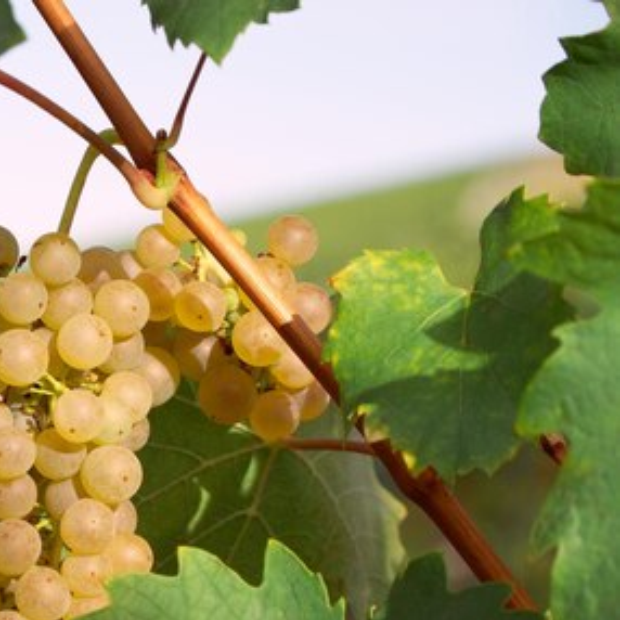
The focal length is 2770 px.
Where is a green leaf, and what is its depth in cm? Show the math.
Pixel: (447, 343)
Edges: (393, 441), (538, 198)
Apparent span = sqrt((538 - 393)^2 + (441 - 198)^2) = 283 px
Real span: about 7.5 cm
Depth = focal length * real span / apparent span = 2770 * 7.5 / 283 = 73.4 cm
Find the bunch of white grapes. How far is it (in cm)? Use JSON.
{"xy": [85, 417], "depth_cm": 76.5}
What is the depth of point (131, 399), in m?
0.773
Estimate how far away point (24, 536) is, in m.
0.769
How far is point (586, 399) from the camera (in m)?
0.678
